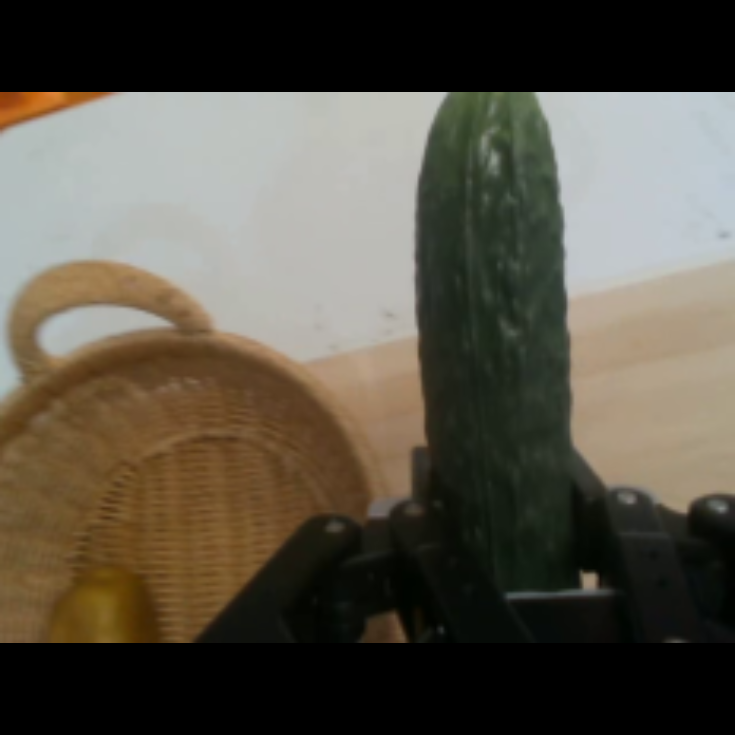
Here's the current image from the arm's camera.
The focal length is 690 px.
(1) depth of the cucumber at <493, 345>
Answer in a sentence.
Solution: The camera is separated from the cucumber at <493, 345> by 0.142 m.
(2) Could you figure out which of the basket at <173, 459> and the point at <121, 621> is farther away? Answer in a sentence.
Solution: As for the basket at <173, 459> and the point at <121, 621>, the farther away is the basket at <173, 459>.
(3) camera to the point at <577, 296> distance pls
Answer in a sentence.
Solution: From where the picture was taken, the point at <577, 296> is about 0.401 m away.
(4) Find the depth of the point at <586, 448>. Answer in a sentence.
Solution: The z-distance from the camera to the point at <586, 448> is 0.372 m.
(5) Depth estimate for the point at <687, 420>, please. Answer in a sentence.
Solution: The depth of the point at <687, 420> is 0.364 m.
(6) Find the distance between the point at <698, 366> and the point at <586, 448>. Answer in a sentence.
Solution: Measured in 3D, the distance from the point at <698, 366> to the point at <586, 448> is 0.073 m.
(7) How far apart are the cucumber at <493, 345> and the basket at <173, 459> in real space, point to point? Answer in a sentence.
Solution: The direct distance between the cucumber at <493, 345> and the basket at <173, 459> works out to 0.310 m.
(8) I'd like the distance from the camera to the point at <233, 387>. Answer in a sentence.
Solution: The point at <233, 387> is at a depth of 0.391 m.
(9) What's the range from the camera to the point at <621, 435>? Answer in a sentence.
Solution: In this image, the depth of the point at <621, 435> is roughly 0.369 m.
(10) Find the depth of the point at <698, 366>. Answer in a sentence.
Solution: Along the camera's viewing axis, the point at <698, 366> is 0.370 m out.
